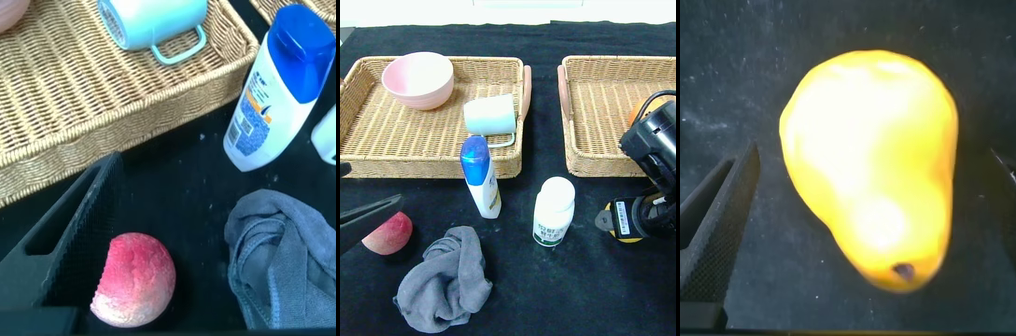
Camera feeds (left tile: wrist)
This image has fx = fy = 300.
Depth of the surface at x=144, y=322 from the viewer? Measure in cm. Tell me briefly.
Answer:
The depth is 21.4 cm.
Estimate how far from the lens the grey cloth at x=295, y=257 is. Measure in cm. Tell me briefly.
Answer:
The camera is 21.7 cm from the grey cloth at x=295, y=257.
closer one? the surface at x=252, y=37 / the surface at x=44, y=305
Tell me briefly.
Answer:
The surface at x=44, y=305, I think.
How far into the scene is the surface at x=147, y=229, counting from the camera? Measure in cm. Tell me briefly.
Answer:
Close to 28.5 cm.
